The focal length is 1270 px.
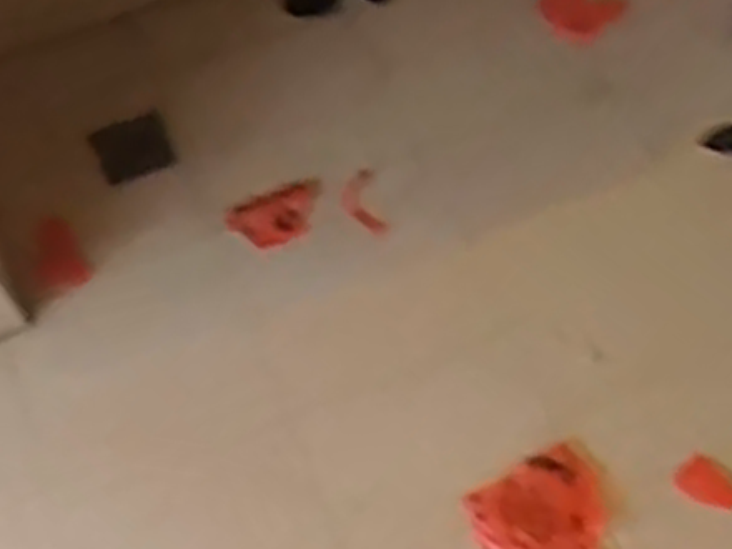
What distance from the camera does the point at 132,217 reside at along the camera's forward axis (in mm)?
1851

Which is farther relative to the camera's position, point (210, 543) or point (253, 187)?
point (253, 187)

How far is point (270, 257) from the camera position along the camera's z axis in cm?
176.4

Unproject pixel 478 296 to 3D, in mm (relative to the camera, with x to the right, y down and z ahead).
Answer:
(146, 29, 1641)

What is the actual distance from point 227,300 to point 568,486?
0.522 metres

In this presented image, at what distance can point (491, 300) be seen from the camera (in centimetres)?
163.1

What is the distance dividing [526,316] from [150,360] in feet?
1.592

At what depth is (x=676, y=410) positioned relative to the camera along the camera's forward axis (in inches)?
62.86

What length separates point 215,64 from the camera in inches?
80.38

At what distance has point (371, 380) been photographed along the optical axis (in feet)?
5.338

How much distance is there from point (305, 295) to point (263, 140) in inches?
15.38

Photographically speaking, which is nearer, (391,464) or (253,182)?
(391,464)

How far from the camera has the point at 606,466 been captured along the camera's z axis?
155.7cm

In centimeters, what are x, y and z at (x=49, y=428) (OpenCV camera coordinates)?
(-38.0, 18.6, 160.0)

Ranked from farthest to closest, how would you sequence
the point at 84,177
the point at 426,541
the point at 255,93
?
1. the point at 255,93
2. the point at 84,177
3. the point at 426,541

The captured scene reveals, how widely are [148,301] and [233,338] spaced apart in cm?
13.5

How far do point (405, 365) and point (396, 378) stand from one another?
22 millimetres

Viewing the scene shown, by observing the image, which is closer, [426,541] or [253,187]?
[426,541]

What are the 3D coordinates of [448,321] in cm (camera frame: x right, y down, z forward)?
(10.7, 6.1, 163.7)

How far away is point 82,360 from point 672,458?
2.493 ft

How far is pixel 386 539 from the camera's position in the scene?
152.6 cm

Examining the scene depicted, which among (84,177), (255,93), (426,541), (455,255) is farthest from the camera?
(255,93)

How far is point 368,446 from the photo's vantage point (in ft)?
5.200
